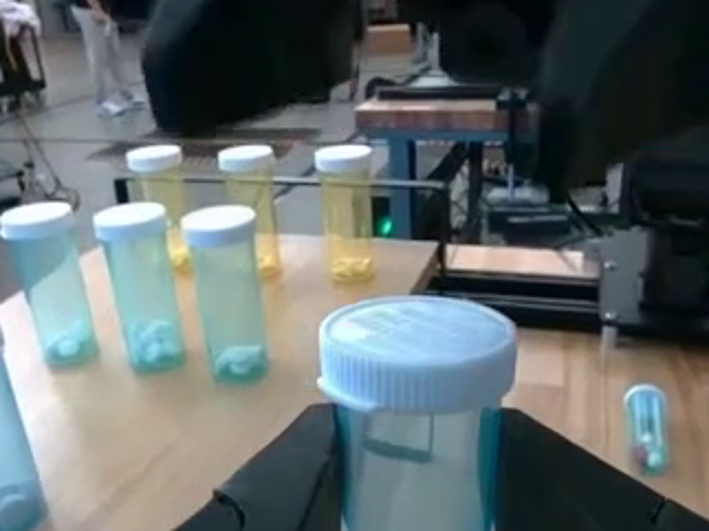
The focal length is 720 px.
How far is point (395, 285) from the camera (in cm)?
34.0
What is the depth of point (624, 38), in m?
0.08
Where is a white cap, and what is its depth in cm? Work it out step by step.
Position in the image: (417, 353)
Endpoints: (319, 350), (517, 358)
Size in the image = √((517 − 319)² + (358 − 350)²) = 198 px
Physical size ≈ 2.7 cm
Distance from the camera = focal length × physical size / size in the image = 720 × 2.7 / 198 = 9.8 cm
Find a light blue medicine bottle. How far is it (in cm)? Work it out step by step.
Position in the image: (36, 225)
Endpoints: (33, 203), (63, 366)
Size in the image = √((63 − 33)² + (366 − 203)²) = 166 px
Physical size ≈ 6.4 cm
Distance from the camera = focal length × physical size / size in the image = 720 × 6.4 / 166 = 27.8 cm
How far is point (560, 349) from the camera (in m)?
0.57
